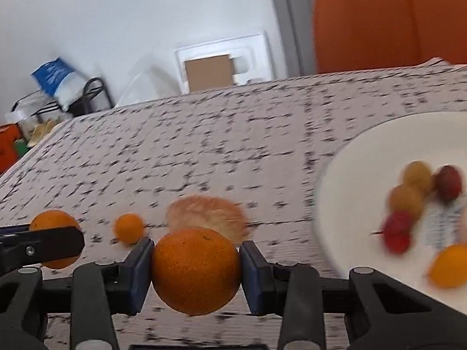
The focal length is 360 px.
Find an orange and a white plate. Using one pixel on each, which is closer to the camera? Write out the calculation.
Orange: pixel (195, 263), depth ≈ 11.2 cm
White plate: pixel (361, 166), depth ≈ 23.4 cm
Comparison: 11.2 < 23.4
Closer: orange
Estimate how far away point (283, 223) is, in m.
0.25
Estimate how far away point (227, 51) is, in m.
1.66
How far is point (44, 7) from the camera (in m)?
1.77
